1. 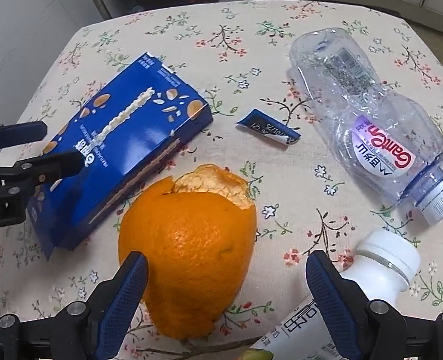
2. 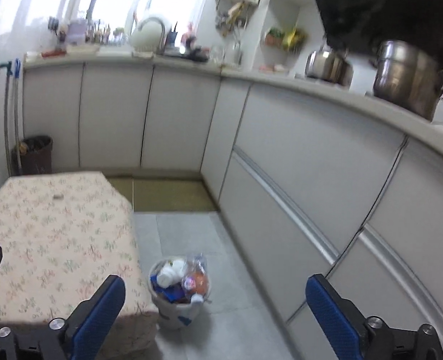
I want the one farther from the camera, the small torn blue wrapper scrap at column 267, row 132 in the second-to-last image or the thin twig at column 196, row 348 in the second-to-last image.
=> The small torn blue wrapper scrap.
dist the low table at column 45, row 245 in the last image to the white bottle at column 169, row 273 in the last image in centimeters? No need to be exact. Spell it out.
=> Thirty-five centimetres.
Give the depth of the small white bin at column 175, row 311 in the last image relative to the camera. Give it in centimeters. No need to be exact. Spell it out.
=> Fifty centimetres.
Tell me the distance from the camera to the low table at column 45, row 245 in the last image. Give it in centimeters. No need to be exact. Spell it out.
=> Forty-three centimetres.
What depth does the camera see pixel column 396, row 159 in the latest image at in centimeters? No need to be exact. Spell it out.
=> Thirty-five centimetres.
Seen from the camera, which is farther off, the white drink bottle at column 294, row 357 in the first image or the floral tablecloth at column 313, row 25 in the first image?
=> The floral tablecloth.
